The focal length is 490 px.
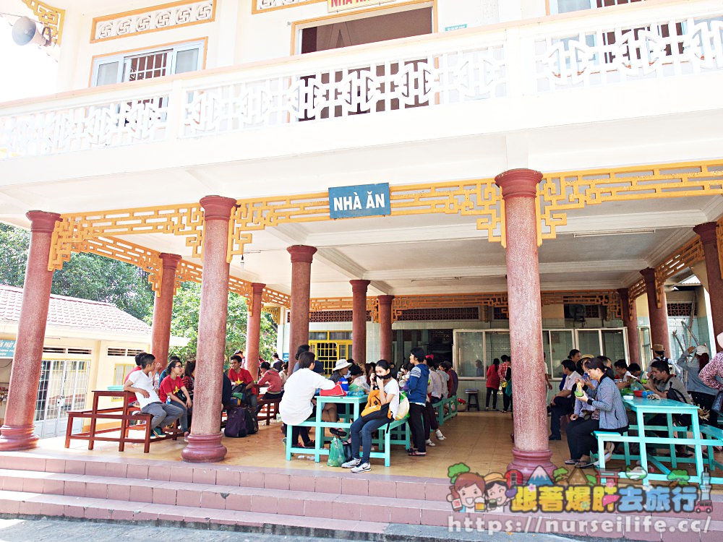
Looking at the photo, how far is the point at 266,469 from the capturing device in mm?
5062

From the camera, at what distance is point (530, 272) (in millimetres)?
4746

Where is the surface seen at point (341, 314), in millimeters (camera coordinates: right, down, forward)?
(-647, 1423, 15977)

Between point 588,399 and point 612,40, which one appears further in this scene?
point 612,40

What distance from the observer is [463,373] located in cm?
1245

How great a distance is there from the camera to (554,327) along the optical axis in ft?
42.2

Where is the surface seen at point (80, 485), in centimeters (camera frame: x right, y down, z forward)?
(-289, 221, 505)

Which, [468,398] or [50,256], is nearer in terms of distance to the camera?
[50,256]

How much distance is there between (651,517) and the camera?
390cm

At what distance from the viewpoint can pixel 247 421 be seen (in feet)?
23.9

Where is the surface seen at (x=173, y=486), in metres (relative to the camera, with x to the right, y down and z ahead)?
(-1.88, 2.15, 4.89)

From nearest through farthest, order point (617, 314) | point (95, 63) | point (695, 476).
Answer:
point (695, 476) < point (95, 63) < point (617, 314)

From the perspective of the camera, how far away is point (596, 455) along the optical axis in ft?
18.2

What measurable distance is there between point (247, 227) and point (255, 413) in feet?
10.8

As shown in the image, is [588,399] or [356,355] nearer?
[588,399]

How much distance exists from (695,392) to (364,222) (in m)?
5.10

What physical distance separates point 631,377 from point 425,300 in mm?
6716

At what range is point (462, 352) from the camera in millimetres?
12578

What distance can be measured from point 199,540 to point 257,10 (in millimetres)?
7015

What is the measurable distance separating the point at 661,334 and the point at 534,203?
678cm

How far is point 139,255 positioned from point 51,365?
425 cm

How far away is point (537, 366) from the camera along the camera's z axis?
4.62 m

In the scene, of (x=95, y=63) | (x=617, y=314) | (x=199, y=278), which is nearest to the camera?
(x=95, y=63)
